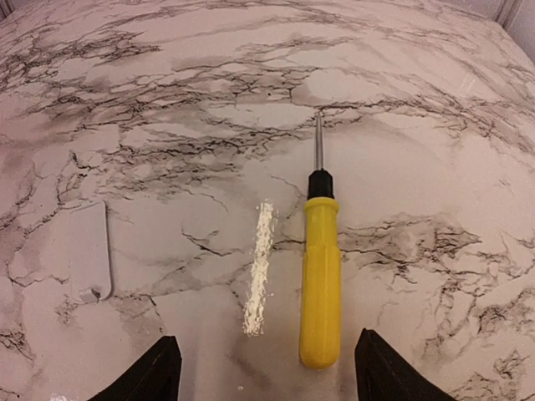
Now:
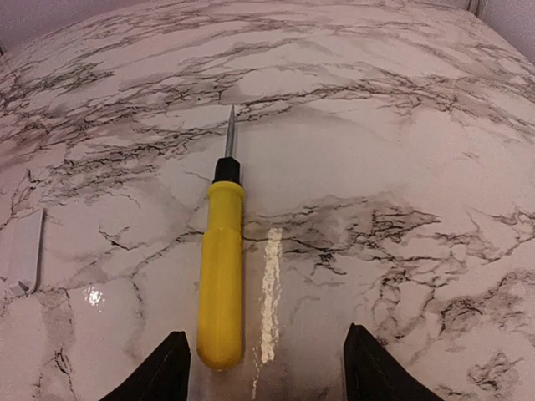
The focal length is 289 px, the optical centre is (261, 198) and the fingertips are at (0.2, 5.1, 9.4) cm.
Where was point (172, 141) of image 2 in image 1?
[250, 139]
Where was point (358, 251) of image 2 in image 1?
[425, 264]
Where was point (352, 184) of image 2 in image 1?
[419, 203]
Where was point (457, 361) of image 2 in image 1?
[488, 355]
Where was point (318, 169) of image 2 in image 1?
[392, 185]
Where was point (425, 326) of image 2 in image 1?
[468, 327]
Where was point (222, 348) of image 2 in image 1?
[328, 350]
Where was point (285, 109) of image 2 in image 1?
[356, 118]
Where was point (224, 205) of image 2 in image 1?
[325, 221]
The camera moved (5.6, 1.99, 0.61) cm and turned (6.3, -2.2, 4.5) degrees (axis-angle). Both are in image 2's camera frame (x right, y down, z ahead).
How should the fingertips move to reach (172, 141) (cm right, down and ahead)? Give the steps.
Same point in image 1: (250, 139)
Lens distortion: small
Without the rotation = (250, 139) rotated by (-6.3, 2.2, -4.5) degrees = (258, 172)
Disparity in x = 258 - 172 = 86 px
Pixels from centre = 258 - 261 = -3 px
Depth = (focal length * move right - pixels from centre * move ahead) / disparity = (289 * 5.6 - (-3) * 0.61) / 86 = (1618.4 - (-1.83)) / 86 = 1620.23 / 86 = 18.8 cm
Right of the camera ~ -6.0 cm
Down from the camera ~ -3.9 cm
From the fingertips = (right, down, depth) - fingertips = (-6.0, -3.9, 18.8) - (0.2, 5.1, 9.4) = (-6.2, -9.0, 9.4) cm
Between the fingers? no
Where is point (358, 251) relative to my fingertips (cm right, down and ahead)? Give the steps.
Same point in image 1: (425, 264)
Lens distortion: too large to triangulate
Depth ~ 12.7 cm
Right of the camera ~ 4.5 cm
Down from the camera ~ 2.5 cm
From the fingertips = (right, down, depth) - fingertips = (4.5, 2.5, 12.7) - (0.2, 5.1, 9.4) = (4.3, -2.6, 3.3) cm
Between the fingers? no
